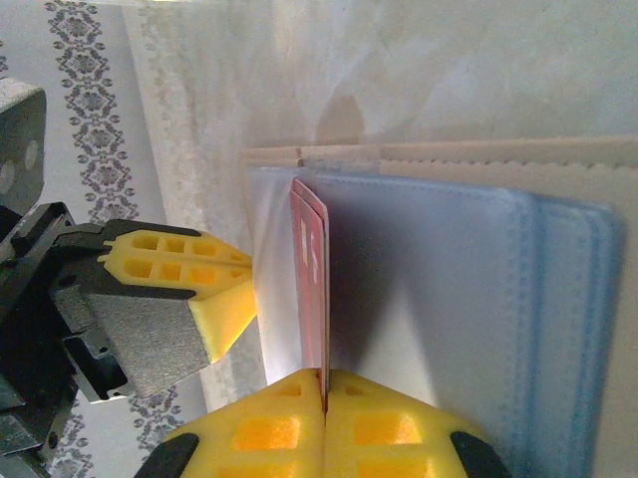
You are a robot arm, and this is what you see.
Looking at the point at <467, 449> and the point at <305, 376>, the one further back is the point at <305, 376>.
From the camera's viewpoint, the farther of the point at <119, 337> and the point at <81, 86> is the point at <81, 86>.
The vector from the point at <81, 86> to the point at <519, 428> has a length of 73 cm.
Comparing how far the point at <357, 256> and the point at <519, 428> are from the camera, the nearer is the point at <519, 428>.
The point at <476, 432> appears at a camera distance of 7 cm.
